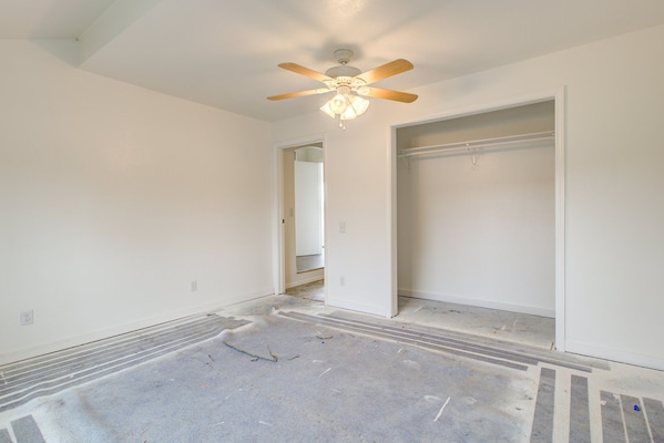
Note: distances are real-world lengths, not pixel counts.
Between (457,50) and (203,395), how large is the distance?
10.6 ft

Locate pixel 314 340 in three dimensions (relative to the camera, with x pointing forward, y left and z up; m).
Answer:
(3.27, 0.17, -1.13)

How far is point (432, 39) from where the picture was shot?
2562 millimetres

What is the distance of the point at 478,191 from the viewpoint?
428 centimetres

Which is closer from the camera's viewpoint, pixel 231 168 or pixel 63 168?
pixel 63 168

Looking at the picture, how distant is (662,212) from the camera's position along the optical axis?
245cm

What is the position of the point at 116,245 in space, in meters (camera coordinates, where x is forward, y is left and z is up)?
(3.49, 2.16, -0.24)

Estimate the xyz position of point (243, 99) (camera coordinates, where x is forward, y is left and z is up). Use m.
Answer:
(3.94, 1.02, 1.42)

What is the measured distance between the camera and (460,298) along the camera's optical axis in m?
4.44

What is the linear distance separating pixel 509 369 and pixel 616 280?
1102 millimetres

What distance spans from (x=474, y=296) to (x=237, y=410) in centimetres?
326

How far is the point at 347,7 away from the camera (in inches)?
83.7

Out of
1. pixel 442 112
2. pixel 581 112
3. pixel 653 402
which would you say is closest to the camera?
pixel 653 402

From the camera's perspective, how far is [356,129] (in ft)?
13.4

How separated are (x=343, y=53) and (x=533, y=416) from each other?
2806 millimetres

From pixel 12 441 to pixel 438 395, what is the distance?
2.46 m

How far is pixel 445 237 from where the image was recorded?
4565mm

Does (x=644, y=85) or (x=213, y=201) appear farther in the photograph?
(x=213, y=201)

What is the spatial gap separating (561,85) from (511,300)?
8.08 ft

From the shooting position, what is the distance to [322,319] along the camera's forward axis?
12.8ft

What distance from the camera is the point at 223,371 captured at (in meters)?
2.67

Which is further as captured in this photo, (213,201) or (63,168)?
(213,201)

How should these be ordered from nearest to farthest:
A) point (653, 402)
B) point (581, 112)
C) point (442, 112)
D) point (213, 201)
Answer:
point (653, 402) < point (581, 112) < point (442, 112) < point (213, 201)
